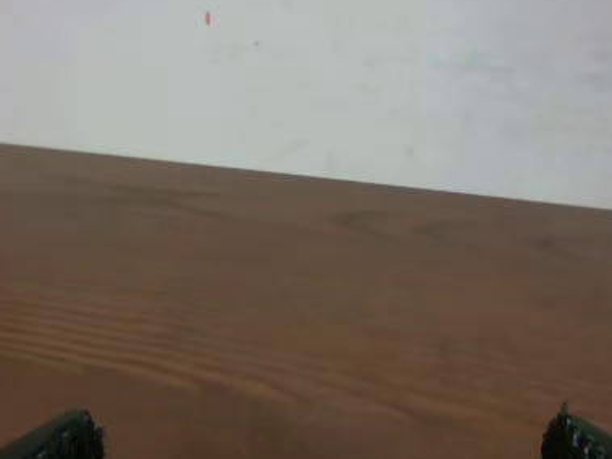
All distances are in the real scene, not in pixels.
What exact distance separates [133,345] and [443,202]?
370 mm

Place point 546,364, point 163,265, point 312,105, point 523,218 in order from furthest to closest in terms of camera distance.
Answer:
point 312,105
point 523,218
point 163,265
point 546,364

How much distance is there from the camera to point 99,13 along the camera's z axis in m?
0.59

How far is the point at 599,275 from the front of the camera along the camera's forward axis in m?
0.46

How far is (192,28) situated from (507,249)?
0.41 meters

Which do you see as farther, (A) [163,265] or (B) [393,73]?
(B) [393,73]

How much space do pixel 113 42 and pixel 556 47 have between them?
0.48 meters

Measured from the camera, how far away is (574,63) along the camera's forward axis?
1.755ft

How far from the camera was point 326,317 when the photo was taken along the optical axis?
1.313 ft

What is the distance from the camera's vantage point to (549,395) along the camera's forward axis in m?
0.33

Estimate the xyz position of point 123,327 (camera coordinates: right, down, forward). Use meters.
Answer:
(-0.132, 0.071, 0.383)

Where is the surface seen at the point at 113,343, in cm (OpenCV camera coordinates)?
(-13.4, 8.0, 36.7)

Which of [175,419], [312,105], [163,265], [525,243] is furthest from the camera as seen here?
[312,105]

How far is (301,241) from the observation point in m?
0.50

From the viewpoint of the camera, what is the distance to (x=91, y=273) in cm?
44.1

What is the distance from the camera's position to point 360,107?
1.945 ft

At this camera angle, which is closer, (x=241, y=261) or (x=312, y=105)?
(x=241, y=261)

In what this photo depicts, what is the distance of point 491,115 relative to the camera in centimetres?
57.3

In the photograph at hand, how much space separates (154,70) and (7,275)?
0.958 feet

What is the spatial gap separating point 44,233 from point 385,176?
1.206 ft

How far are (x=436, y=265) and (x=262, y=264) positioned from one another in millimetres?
156

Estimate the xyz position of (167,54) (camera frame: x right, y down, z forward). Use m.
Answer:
(-0.155, -0.196, 0.602)
